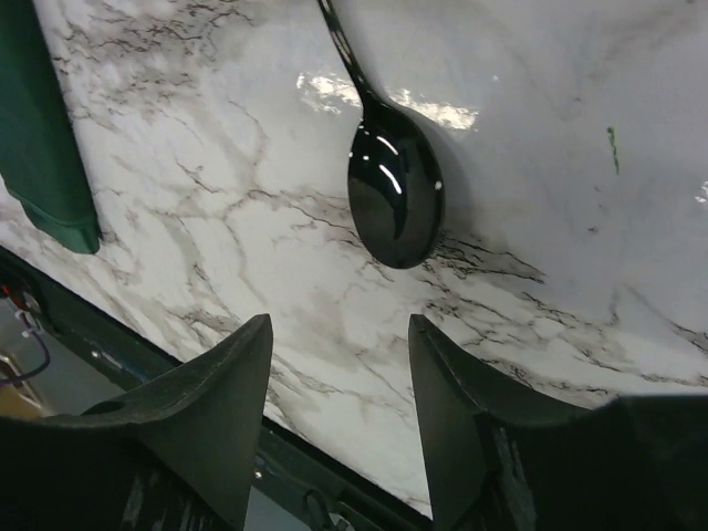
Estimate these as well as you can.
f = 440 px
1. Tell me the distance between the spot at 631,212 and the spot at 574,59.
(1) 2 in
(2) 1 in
1
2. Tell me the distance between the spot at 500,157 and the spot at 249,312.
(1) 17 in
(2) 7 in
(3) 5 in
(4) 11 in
2
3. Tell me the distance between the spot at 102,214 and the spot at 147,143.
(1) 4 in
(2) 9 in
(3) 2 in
1
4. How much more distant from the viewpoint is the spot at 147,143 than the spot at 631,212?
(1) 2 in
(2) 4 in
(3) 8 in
2
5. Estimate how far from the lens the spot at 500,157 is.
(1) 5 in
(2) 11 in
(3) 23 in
1
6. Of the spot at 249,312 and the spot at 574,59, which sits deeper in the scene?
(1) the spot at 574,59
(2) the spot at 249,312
2
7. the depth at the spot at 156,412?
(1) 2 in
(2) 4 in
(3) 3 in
3
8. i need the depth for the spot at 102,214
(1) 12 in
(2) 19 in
1
